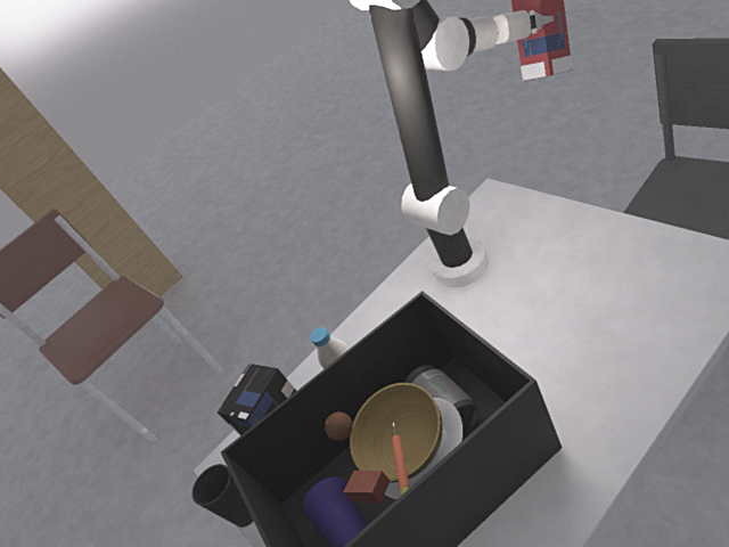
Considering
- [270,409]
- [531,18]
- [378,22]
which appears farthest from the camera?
[531,18]

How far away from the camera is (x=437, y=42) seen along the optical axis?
0.983 meters

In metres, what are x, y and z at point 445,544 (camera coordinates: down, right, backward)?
(0.360, 0.108, -0.800)

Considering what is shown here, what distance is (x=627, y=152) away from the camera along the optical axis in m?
2.629

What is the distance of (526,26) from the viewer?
1.067 m

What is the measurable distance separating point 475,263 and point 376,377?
31.6cm

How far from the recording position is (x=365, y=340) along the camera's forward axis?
0.924 metres

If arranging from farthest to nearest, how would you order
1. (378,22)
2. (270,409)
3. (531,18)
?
(531,18), (270,409), (378,22)

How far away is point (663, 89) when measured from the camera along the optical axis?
1.653 metres

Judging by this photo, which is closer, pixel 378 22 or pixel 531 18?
pixel 378 22

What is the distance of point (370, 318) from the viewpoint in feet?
3.958

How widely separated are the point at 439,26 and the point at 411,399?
59.4 cm

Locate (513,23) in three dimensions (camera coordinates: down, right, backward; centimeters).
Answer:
(-44.1, 26.2, -105.2)

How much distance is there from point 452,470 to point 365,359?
0.255m

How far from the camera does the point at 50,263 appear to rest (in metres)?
2.519

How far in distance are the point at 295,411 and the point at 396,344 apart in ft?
0.611

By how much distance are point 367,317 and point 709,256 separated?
2.061ft

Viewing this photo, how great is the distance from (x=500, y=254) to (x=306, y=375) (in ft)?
1.456

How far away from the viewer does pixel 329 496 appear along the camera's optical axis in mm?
873

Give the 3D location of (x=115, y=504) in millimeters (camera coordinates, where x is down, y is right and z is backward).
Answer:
(893, -960, -2423)

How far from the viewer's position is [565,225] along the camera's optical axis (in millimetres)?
1163
